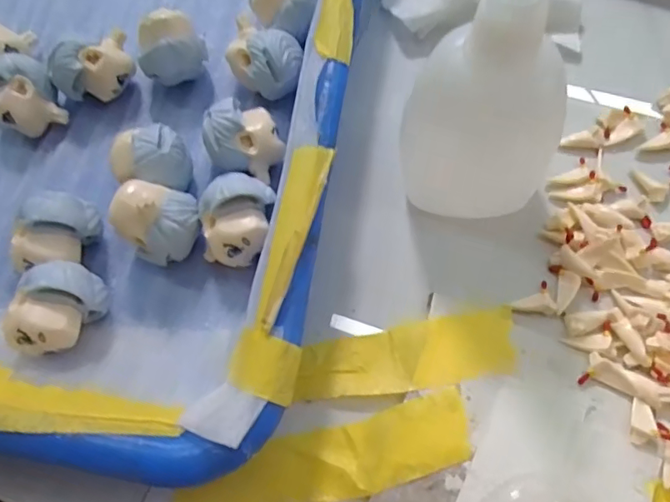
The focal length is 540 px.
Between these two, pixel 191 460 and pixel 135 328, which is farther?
pixel 135 328

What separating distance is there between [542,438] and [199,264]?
116mm

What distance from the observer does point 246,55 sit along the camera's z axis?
0.19 meters

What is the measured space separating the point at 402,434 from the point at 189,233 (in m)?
0.09

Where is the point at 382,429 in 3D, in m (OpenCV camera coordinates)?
(0.014, 0.051, 0.155)

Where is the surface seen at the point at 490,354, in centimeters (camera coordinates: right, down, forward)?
(4.7, 3.1, 16.1)

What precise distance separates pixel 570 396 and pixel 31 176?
193 mm

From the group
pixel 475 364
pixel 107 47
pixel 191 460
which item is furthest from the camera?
pixel 107 47

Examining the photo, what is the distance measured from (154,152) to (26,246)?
0.05 metres

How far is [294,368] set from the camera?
0.14m

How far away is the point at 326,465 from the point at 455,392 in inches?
1.67

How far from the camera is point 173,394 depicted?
0.16m

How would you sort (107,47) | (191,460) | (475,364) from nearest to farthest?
1. (191,460)
2. (475,364)
3. (107,47)

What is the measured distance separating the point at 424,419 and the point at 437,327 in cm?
2.7

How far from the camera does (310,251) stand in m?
0.15

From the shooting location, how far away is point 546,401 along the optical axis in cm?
15.4

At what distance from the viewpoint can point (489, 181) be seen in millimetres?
167

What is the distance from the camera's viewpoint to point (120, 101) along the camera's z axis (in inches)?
8.11

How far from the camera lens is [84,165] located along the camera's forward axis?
19.6 centimetres

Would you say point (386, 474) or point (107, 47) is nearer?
point (386, 474)

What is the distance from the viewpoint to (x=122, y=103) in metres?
0.21

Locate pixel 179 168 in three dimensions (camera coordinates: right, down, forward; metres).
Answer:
(-0.050, -0.027, 0.179)

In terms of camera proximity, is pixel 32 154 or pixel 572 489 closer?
pixel 572 489
